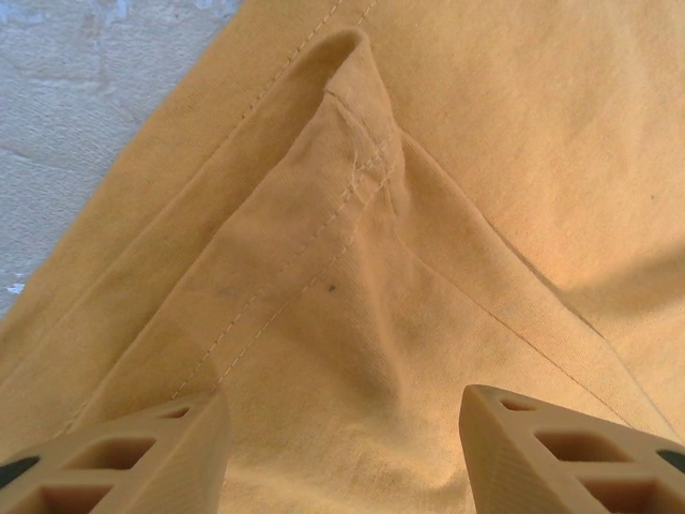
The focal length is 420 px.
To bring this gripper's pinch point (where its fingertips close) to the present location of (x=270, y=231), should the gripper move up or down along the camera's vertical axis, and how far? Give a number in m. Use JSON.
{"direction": "up", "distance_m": 0.039}

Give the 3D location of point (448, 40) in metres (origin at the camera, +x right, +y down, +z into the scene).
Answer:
(0.029, -0.055, 0.107)

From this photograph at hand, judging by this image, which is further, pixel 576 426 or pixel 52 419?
pixel 52 419

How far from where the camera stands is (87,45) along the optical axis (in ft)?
0.274

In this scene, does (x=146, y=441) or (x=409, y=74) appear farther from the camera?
(x=409, y=74)

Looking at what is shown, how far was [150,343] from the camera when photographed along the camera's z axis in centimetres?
9.3

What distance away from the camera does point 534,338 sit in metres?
0.131

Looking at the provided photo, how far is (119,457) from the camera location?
0.240 ft

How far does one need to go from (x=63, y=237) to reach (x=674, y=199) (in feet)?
0.598

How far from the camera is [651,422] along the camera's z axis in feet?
0.511

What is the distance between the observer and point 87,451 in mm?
68

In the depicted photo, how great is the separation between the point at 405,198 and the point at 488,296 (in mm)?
41

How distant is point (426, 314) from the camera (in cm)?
11.8

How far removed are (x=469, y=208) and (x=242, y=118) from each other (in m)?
0.064

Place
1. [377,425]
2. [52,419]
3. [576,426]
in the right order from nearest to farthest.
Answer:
[576,426] → [52,419] → [377,425]

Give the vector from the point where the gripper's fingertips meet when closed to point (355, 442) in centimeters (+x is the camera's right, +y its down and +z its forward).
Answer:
(0.4, 1.9, 2.3)

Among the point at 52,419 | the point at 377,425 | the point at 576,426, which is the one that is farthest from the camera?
the point at 377,425

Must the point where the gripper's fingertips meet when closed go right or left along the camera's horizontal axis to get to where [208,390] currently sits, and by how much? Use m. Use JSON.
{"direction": "left", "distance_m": 0.031}

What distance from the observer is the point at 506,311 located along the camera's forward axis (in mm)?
127

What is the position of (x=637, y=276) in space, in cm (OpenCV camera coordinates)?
(10.3, 0.8, 14.2)

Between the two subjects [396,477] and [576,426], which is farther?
[396,477]

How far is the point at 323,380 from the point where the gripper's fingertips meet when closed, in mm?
14

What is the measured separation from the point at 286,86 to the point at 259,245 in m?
0.037

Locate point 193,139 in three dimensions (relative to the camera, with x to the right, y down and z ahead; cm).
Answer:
(-3.2, -2.5, 9.2)

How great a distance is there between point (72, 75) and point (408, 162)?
77 millimetres

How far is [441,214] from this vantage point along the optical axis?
11.3 cm

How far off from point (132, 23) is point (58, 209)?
4.2 cm
